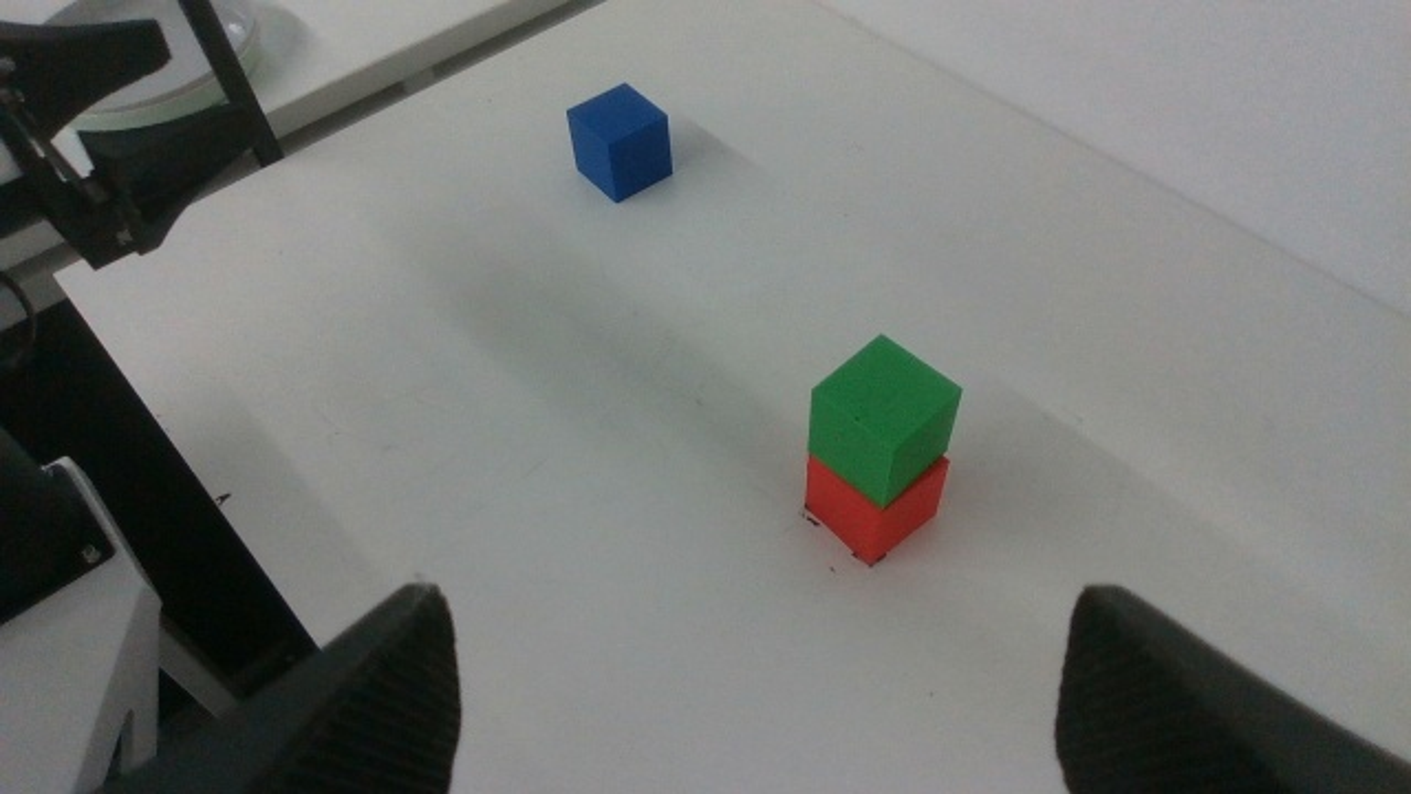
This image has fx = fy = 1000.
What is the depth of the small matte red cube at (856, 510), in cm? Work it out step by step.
True span ≈ 6.6 cm
Endpoints: (810, 510), (938, 510)
Apparent span = 938 − 810 = 128 px
Distance from the camera = focal length × true span / apparent span = 1000 × 6.6 / 128 = 51.6 cm
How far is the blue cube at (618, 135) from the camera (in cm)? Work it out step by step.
True span ≈ 6.9 cm
Endpoints: (599, 94), (644, 188)
Apparent span = √((644 − 599)² + (188 − 94)²) = 104 px
Distance from the camera = focal length × true span / apparent span = 1000 × 6.9 / 104 = 66.3 cm
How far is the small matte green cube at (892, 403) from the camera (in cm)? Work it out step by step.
True span ≈ 6.6 cm
Endpoints: (838, 472), (924, 363)
Apparent span = √((924 − 838)² + (472 − 363)²) = 139 px
Distance from the camera = focal length × true span / apparent span = 1000 × 6.6 / 139 = 47.5 cm
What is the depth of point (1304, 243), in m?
0.632
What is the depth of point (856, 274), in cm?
64.4
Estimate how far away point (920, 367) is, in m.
0.457
